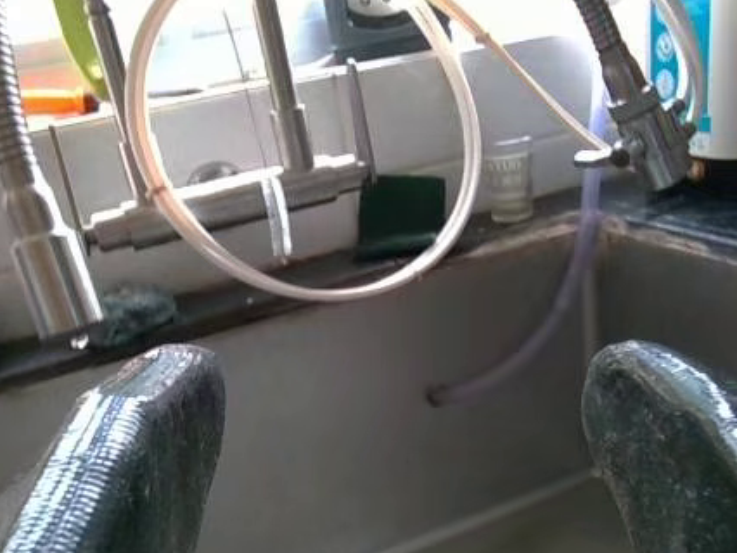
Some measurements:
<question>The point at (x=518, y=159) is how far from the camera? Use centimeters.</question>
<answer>About 51.9 cm.</answer>
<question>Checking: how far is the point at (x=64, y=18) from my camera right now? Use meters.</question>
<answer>Close to 0.412 m.</answer>
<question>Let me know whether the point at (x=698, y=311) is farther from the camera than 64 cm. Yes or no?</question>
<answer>No</answer>
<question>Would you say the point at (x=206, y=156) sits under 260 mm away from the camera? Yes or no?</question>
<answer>No</answer>
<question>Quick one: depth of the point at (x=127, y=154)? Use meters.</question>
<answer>I'd say 0.414 m.</answer>
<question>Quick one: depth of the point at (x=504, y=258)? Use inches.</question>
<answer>It's about 19.7 in away.</answer>
